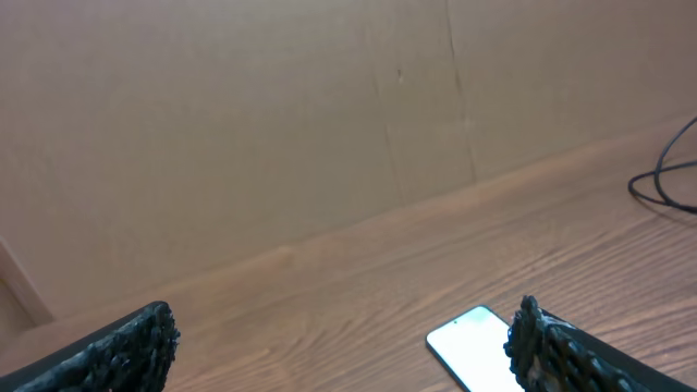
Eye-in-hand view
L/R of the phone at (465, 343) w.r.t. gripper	right
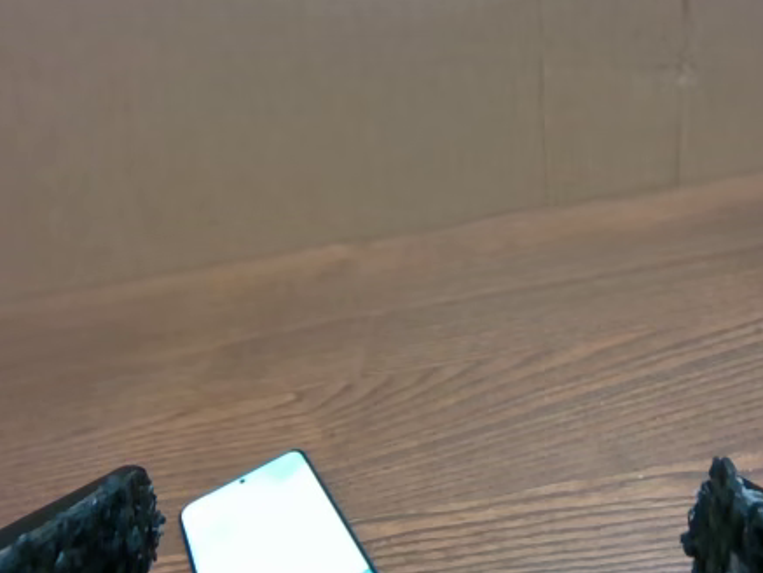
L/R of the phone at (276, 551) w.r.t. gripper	left
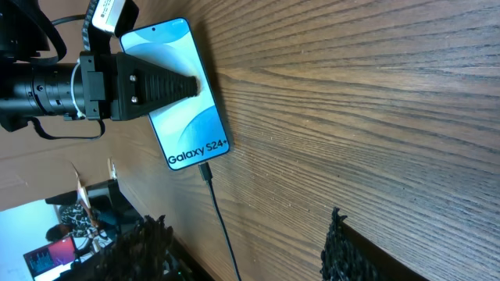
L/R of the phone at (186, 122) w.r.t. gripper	left
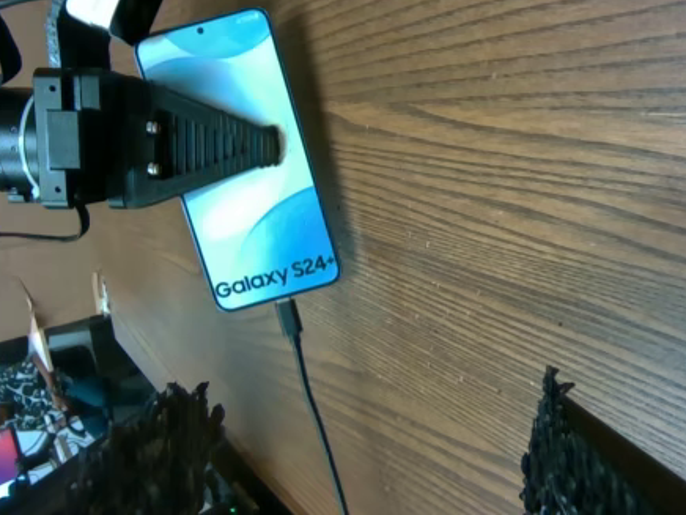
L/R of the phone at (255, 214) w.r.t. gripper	left
